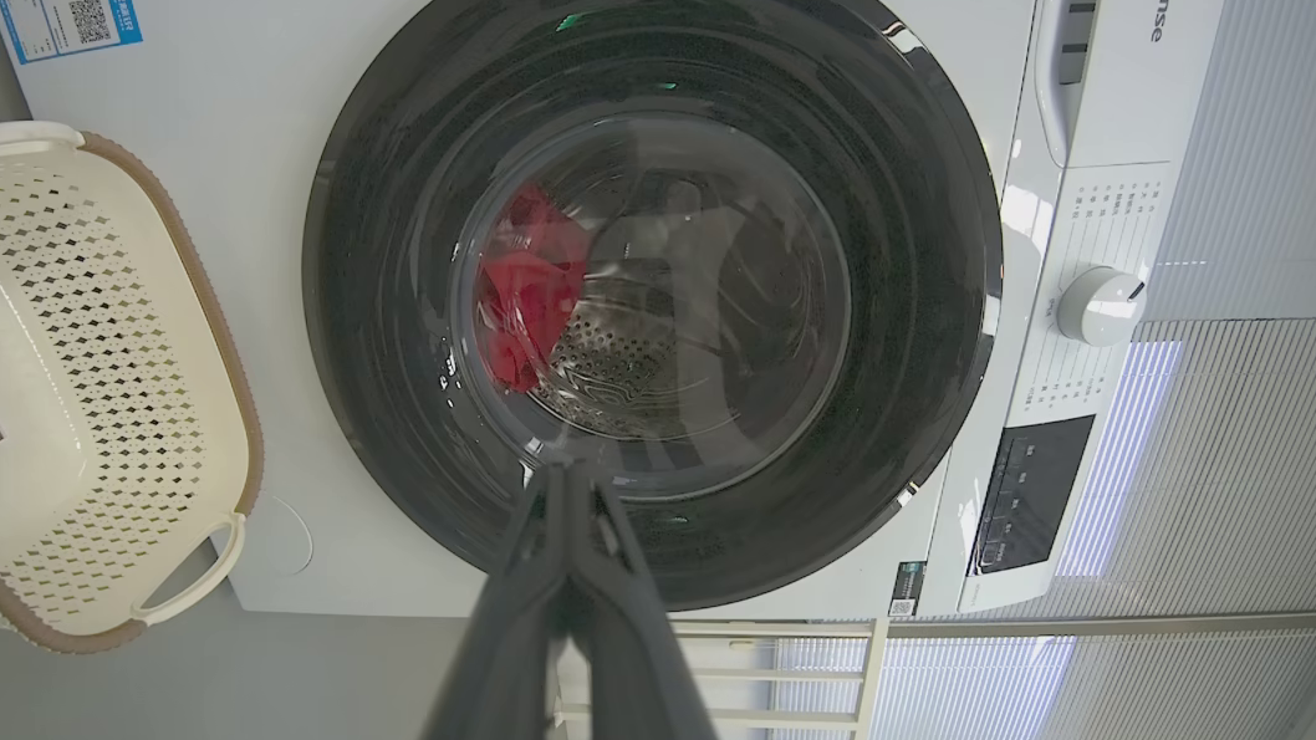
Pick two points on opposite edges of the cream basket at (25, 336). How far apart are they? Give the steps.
Physical size ~ 25.6 cm
Edges: (25, 122), (25, 636)
Size in pixels = 636 - 122 = 514 px
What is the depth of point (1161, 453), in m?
1.286
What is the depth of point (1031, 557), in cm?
50.3
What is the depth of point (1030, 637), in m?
1.470
